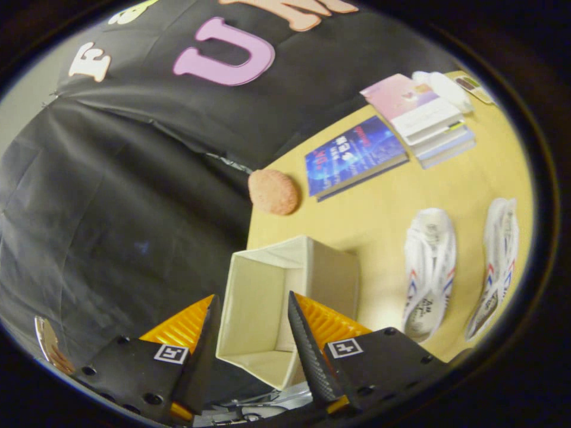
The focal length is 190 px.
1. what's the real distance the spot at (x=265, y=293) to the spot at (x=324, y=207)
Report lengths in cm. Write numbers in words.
Twenty-seven centimetres.
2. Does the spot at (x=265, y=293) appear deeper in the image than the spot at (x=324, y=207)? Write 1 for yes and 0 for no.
0
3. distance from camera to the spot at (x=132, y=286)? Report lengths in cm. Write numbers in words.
Forty-five centimetres.
